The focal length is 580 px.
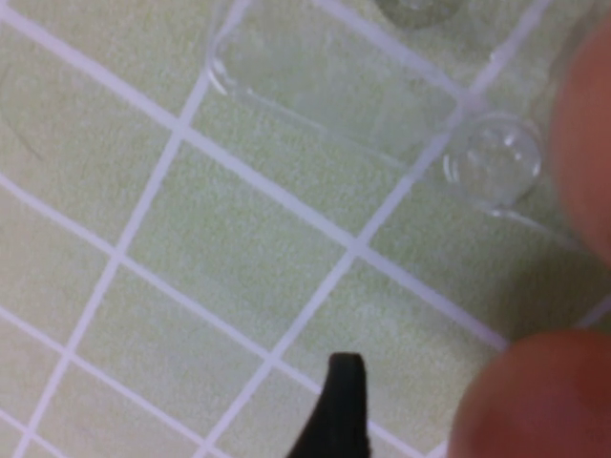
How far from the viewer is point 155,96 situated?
0.130 metres

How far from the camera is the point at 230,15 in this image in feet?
0.391

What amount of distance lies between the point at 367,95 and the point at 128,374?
104 mm

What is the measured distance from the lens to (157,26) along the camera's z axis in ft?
0.406

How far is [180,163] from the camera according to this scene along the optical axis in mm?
135

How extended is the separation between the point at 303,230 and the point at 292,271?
0.011 meters

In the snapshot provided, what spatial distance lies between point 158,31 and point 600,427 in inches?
4.50

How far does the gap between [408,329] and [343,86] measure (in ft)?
0.192

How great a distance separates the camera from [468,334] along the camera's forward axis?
0.441ft

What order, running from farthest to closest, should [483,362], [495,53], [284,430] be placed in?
[284,430], [483,362], [495,53]

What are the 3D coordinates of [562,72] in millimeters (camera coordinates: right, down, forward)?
(48, -31, 107)

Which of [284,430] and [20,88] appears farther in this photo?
[284,430]

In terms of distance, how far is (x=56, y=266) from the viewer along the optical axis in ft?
0.514

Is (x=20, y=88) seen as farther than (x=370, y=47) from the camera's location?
Yes

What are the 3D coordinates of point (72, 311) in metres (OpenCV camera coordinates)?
(-0.064, 0.019, 0.162)

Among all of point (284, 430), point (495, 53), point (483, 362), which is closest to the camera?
point (495, 53)

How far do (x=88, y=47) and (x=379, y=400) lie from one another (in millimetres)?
109

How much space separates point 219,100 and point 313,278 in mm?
46

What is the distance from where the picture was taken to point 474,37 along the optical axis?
0.109 metres

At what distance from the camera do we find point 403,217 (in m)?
0.127

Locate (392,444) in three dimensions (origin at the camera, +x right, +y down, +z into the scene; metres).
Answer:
(0.023, 0.053, 0.153)

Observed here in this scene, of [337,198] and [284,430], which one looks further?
[284,430]

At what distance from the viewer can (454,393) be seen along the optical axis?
14.2 centimetres
